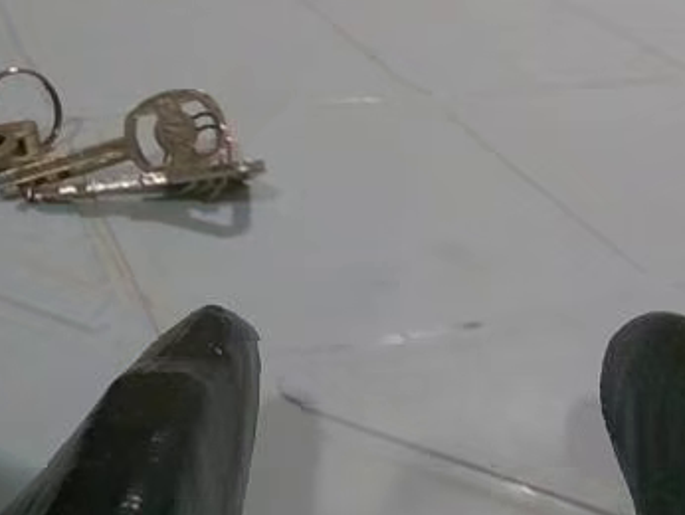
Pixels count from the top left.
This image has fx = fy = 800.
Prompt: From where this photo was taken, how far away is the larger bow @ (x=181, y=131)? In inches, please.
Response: About 8.2 inches from the camera.

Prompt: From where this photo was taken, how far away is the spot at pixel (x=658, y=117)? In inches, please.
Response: About 9.9 inches from the camera.

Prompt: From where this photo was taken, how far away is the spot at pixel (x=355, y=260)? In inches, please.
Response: About 6.9 inches from the camera.

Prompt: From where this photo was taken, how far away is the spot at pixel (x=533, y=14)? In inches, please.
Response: About 12.9 inches from the camera.

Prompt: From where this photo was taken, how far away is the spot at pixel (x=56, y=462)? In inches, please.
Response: About 2.6 inches from the camera.

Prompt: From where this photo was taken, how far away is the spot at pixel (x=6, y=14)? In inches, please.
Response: About 11.0 inches from the camera.

